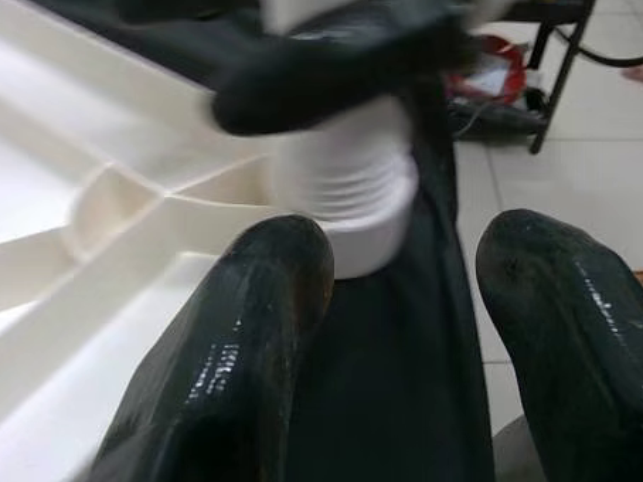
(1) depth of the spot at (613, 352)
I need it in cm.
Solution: The depth is 6.0cm.
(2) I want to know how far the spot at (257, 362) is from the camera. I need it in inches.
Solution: It's 2.5in away.
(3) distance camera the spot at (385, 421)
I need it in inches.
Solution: 6.7in from the camera.
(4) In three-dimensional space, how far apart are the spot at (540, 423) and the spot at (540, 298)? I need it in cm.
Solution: Approximately 1.6cm.
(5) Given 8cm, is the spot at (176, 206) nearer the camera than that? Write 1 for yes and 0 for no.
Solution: 0
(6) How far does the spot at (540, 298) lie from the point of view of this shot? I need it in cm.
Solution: Its depth is about 7.5cm.
